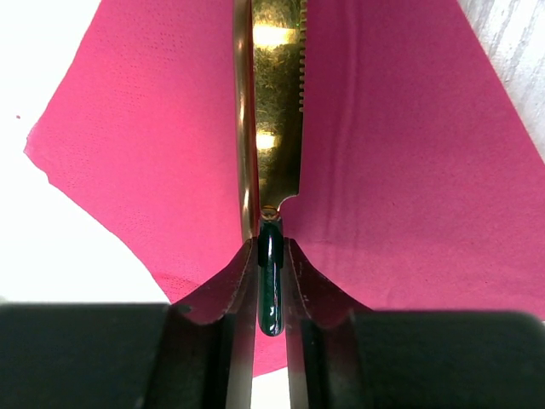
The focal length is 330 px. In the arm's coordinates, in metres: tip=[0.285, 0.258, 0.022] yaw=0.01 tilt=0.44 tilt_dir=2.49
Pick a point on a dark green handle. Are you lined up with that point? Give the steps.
Dark green handle: pixel (270, 290)
Spot straight below the gripper: (284, 220)
Error right in the image: about 0.006 m (as if seen from straight overhead; perspective puts the point's pixel left of the landing spot)
Error up in the image: about -0.009 m
Image right, in the arm's axes = (cos(yaw), sin(yaw)) = (cos(0.01), sin(0.01)) = (1.000, 0.010)
Image up, in the arm's axes = (-sin(yaw), cos(yaw)) = (-0.010, 1.000)
Move = error right * image right + error up * image up = 0.006 * (1.000, 0.010) + (-0.009) * (-0.010, 1.000) = (0.006, -0.009) m
New position = tip + move = (0.285, 0.258) + (0.006, -0.009) = (0.291, 0.249) m
Distance to move = sqrt(0.006^2 + (-0.009)^2) = 0.011 m
Lined up (within 0.02 m)? 0.011 < 0.02, so yes
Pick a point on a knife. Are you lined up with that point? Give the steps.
Knife: pixel (281, 102)
Spot straight below the gripper: (284, 220)
Error right in the image: about 0.001 m
Error up in the image: about 0.061 m
Image right, in the arm's axes = (cos(yaw), sin(yaw)) = (cos(0.01), sin(0.01)) = (1.000, 0.010)
Image up, in the arm's axes = (-sin(yaw), cos(yaw)) = (-0.010, 1.000)
Move = error right * image right + error up * image up = 0.001 * (1.000, 0.010) + 0.061 * (-0.010, 1.000) = (0.000, 0.061) m
New position = tip + move = (0.285, 0.258) + (0.000, 0.061) = (0.285, 0.319) m
Distance to move = sqrt(0.000^2 + 0.061^2) = 0.061 m
Lined up (within 0.02 m)? 0.061 >= 0.02, so no
